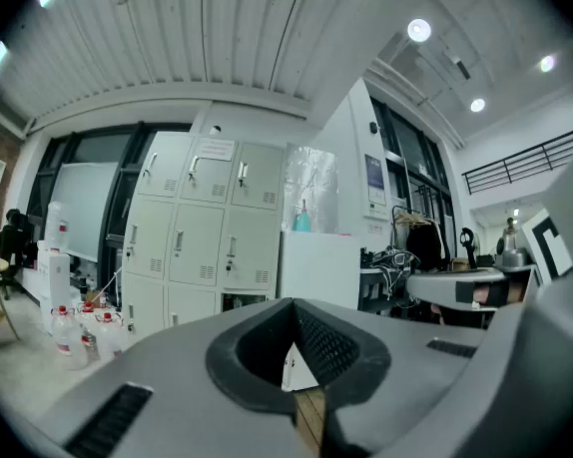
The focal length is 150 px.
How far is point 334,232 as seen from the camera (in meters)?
1.034

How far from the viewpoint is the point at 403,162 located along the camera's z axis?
2.458 metres

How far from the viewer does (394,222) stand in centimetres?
169.2

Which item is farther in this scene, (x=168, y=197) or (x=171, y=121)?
(x=171, y=121)

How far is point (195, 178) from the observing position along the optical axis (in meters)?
0.772

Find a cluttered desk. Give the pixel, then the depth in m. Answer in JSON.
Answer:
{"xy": [377, 267], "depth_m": 1.043}

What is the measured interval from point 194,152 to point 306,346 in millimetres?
1061

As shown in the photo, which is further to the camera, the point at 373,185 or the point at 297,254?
the point at 373,185

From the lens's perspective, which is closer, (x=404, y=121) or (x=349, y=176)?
(x=349, y=176)

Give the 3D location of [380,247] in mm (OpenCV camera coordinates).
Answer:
(1116, 230, 1602)

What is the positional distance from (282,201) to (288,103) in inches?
57.10

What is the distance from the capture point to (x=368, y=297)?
1.213 meters

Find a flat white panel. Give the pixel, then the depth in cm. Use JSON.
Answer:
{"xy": [319, 266], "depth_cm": 83.9}

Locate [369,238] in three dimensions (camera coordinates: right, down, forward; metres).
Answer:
(0.940, 0.116, 1.567)

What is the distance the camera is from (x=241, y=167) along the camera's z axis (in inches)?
33.33

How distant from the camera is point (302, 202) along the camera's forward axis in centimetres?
99.5

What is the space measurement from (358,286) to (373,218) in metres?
1.064

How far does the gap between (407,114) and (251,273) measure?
5236 millimetres

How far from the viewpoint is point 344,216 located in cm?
151.3
